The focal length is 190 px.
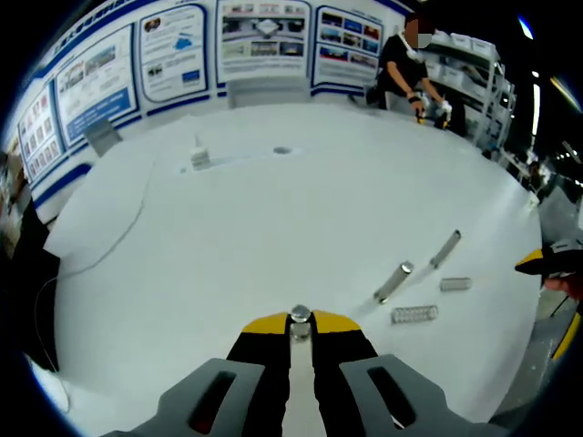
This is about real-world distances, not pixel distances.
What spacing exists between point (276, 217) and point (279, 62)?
2.016 meters

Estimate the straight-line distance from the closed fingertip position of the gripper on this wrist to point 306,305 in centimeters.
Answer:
5.2

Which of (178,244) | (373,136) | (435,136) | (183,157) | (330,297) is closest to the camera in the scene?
(330,297)

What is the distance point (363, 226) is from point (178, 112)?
6.745ft

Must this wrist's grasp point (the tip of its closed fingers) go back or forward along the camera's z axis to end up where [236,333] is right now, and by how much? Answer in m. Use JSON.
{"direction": "forward", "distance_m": 0.026}

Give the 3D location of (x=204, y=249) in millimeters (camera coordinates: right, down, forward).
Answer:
(-103, 31, 203)

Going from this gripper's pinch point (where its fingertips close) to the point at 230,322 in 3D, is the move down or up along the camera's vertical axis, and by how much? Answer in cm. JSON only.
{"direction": "down", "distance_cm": 3.0}

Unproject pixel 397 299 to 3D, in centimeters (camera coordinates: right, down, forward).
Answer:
(10.5, 7.8, 16.7)

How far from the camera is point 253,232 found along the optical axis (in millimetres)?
225

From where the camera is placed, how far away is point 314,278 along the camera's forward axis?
0.608 ft

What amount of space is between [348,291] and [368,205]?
0.146m

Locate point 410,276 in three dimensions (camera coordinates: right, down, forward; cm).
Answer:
(13.1, 6.1, 18.6)

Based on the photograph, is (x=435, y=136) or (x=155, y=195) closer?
(x=155, y=195)

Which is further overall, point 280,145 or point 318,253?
point 280,145

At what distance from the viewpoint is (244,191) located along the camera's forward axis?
28.3 centimetres

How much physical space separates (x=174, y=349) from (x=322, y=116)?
0.759m

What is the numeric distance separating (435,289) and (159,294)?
0.305 meters

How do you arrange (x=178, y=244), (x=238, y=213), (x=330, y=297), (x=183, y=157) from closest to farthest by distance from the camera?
(x=330, y=297)
(x=178, y=244)
(x=238, y=213)
(x=183, y=157)

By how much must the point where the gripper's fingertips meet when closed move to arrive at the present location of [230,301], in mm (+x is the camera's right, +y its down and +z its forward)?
(-63, 15, 47)

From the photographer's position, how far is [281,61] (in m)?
1.450

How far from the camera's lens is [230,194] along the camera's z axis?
10.90 inches

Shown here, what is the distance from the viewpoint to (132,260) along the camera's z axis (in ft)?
0.588

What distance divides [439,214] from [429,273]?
0.142 meters

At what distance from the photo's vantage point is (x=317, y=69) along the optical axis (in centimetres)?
161.5

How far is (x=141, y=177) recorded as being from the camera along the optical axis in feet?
1.042

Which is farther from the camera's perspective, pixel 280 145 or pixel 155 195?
pixel 280 145

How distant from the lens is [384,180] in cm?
32.7
